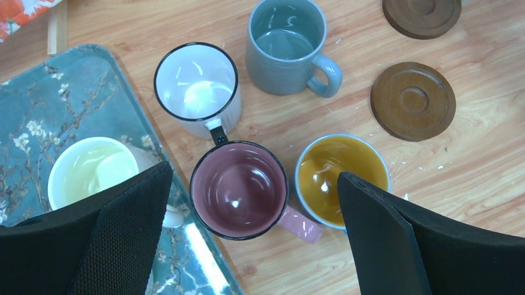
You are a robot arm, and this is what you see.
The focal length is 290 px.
The gripper won't move. Which way, right or left in this image, does the grey-blue cup have to travel to get in line with it?
(A) right
(B) left
(B)

With the pink mug as the fixed target, is the grey-blue cup moved down or up in the image?
(A) down
(B) up
(A)

Quick check: if the gripper pushes 6.1 inches straight ahead, do the fingertips stop short of the pink mug?
(A) No
(B) Yes
(A)

Determine whether the pink mug lies to the right or left of the gripper in image coordinates.
(A) left
(B) right
(A)

